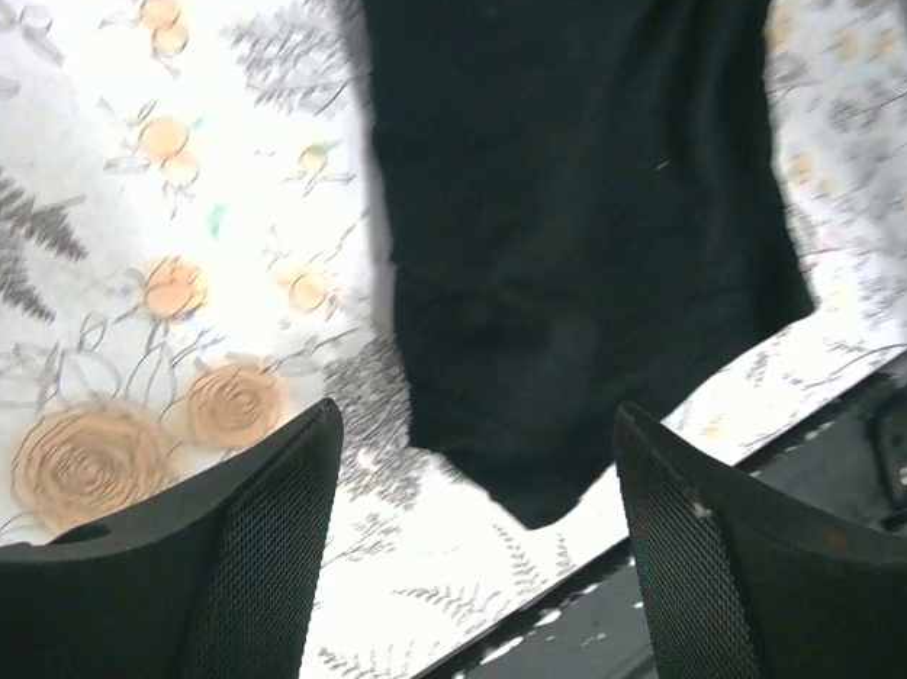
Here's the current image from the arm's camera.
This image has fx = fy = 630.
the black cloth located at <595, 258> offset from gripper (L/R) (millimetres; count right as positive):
+43
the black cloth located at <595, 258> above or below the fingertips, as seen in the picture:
above
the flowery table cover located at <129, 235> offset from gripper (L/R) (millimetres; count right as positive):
-102
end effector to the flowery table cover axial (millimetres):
57
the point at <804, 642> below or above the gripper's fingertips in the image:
below
